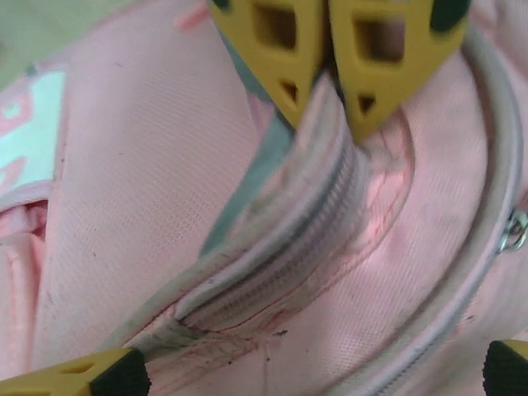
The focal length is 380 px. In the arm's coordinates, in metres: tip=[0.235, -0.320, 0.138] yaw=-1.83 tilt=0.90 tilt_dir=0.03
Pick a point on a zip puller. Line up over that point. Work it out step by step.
Zip puller: at (516, 228)
Going straight down, the gripper lands at: (316, 360)
Error right in the picture ≈ 0.053 m
Error up in the picture ≈ 0.032 m
Picture right, in the arm's axes = (cos(yaw), sin(yaw)) = (cos(-1.83), sin(-1.83)) = (-0.256, -0.967)
Picture up, in the arm's axes = (-sin(yaw), cos(yaw)) = (0.967, -0.256)
Move = error right × picture right + error up × picture up = 0.053 × (-0.256, -0.967) + 0.032 × (0.967, -0.256) = (0.017, -0.059) m
Target = tip + move = (0.235, -0.320) + (0.017, -0.059) = (0.252, -0.379) m
Distance to move = √(0.017² + (-0.059)²) = 0.061 m
Lined up already (within 0.02 m)? 0.061 ≥ 0.02, so no
